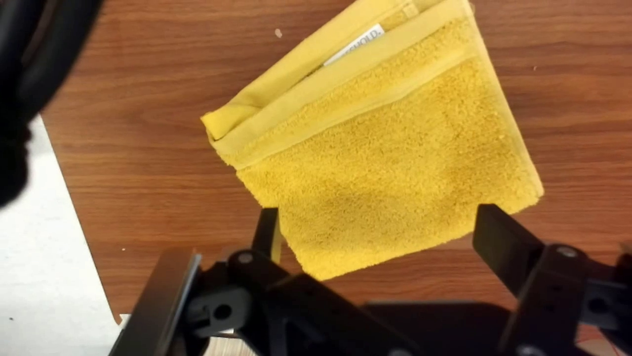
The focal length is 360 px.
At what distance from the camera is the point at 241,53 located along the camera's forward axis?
0.877 ft

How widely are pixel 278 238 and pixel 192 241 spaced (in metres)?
0.219

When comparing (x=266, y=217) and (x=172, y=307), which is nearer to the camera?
(x=172, y=307)

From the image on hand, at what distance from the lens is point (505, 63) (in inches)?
10.11

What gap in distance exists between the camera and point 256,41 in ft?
0.863

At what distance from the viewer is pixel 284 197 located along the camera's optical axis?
0.932 ft

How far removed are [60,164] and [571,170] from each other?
0.424m

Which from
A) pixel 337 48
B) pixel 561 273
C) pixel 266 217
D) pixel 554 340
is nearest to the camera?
pixel 554 340

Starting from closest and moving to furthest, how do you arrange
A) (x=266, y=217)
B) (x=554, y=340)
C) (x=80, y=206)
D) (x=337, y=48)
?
1. (x=554, y=340)
2. (x=266, y=217)
3. (x=337, y=48)
4. (x=80, y=206)

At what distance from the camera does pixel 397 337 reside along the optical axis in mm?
73

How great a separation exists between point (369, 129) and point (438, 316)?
0.607 feet

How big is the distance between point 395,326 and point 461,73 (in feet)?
0.675

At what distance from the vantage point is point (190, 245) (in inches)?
13.37

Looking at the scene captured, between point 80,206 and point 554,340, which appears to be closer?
point 554,340

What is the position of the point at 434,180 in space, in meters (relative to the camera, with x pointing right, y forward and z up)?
(0.089, 0.273, -0.001)

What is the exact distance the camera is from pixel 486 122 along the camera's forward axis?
0.253 metres

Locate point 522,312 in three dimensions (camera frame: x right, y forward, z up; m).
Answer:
(0.046, 0.081, -0.030)

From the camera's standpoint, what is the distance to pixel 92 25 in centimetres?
26.9

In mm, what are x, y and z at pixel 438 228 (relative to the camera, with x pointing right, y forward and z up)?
(96, 287, -39)

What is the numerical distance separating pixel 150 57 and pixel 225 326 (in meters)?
0.232

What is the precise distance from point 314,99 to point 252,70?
0.059 meters

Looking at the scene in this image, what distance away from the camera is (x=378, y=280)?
34.6 cm

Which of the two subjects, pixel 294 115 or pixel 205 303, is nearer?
pixel 205 303
